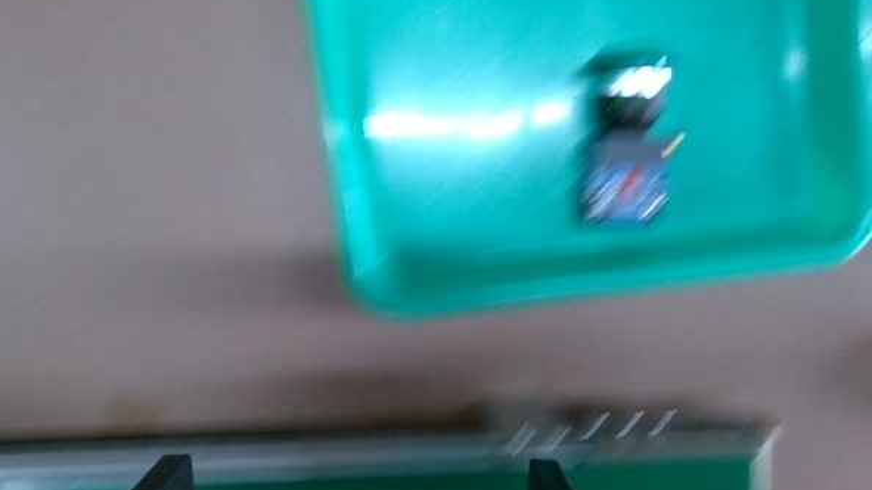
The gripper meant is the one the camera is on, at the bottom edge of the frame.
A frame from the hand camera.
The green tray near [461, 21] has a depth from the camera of 28 cm.
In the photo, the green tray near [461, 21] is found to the right of the gripper.
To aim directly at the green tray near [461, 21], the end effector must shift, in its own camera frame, up.
